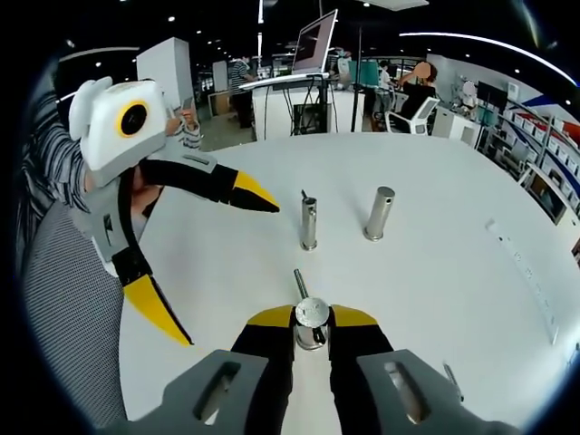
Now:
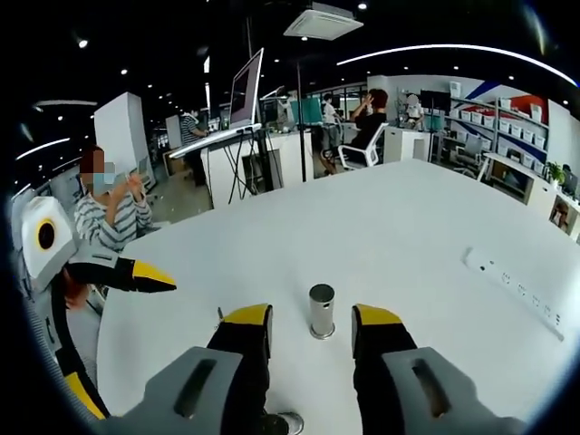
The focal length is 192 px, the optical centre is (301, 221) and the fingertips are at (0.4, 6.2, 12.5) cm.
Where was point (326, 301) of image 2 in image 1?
[389, 196]
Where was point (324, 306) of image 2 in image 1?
[387, 201]
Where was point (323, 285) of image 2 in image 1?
[386, 187]
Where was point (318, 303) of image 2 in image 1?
[383, 197]
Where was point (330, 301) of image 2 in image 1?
[391, 197]
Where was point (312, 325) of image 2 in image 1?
[366, 228]
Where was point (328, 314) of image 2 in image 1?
[384, 215]
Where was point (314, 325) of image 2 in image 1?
[367, 227]
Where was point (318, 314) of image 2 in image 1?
[377, 212]
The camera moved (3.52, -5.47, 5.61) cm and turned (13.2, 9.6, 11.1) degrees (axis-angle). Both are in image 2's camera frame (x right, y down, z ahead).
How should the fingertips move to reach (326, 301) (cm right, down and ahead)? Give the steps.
In image 1: (389, 196)
Lens distortion: too large to triangulate
Estimated depth ≈ 13.3 cm
Right of the camera ≈ 1.8 cm
Down from the camera ≈ 5.9 cm
Offset = (right, down, depth) - fingertips = (1.8, 5.9, 13.3) - (0.4, 6.2, 12.5) = (1.4, -0.3, 0.8) cm
Between the fingers? maybe
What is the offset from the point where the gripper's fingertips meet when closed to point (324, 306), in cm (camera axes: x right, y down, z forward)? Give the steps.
In image 1: (387, 201)
Lens distortion: too large to triangulate
Estimated depth ≈ 13.4 cm
Right of the camera ≈ 1.7 cm
Down from the camera ≈ 6.4 cm
Offset = (right, down, depth) - fingertips = (1.7, 6.4, 13.4) - (0.4, 6.2, 12.5) = (1.3, 0.2, 0.9) cm
Between the fingers? maybe
